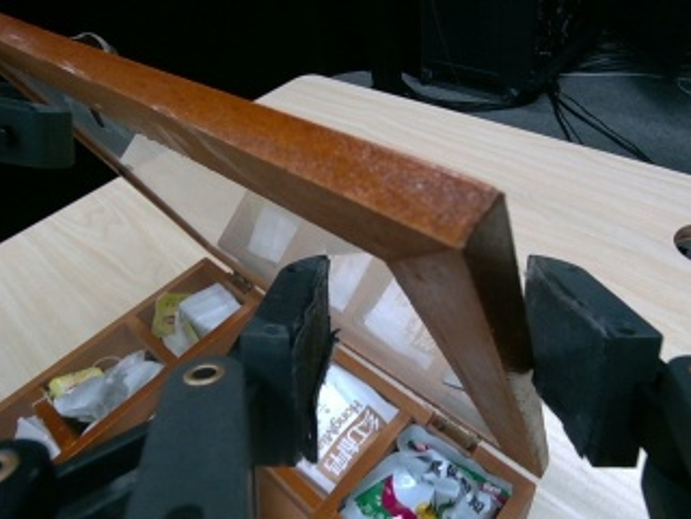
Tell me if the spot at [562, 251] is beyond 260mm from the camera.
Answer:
Yes.
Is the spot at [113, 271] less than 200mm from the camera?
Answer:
No.
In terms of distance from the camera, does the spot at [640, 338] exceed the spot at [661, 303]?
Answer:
No.
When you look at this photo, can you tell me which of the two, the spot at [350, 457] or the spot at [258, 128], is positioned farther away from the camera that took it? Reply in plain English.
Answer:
Out of the spot at [350, 457] and the spot at [258, 128], the one further from the camera is the spot at [350, 457].
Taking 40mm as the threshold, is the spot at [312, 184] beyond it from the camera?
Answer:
Yes.
